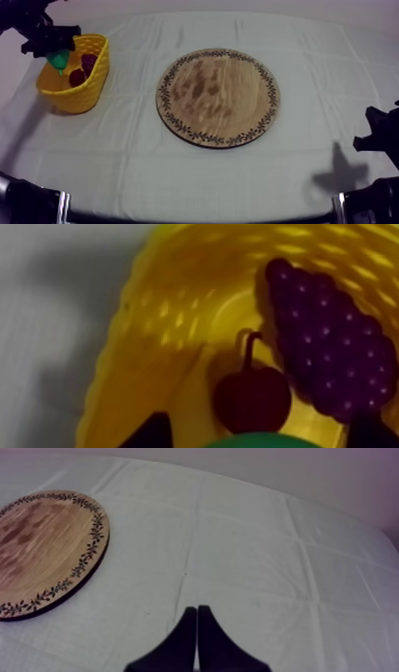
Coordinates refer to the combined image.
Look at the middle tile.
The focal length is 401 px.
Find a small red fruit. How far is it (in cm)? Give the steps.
Position in the image: (252, 399)
Endpoints: (231, 374), (289, 414)
Apparent size = √((289 − 231)² + (414 − 374)²) = 70 px
Actual size ≈ 4.8 cm
Depth = focal length × actual size ÷ apparent size = 401 × 4.8 ÷ 70 = 27.5 cm
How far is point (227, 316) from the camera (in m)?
0.28
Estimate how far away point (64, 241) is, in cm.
32.1
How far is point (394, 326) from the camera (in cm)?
25.7
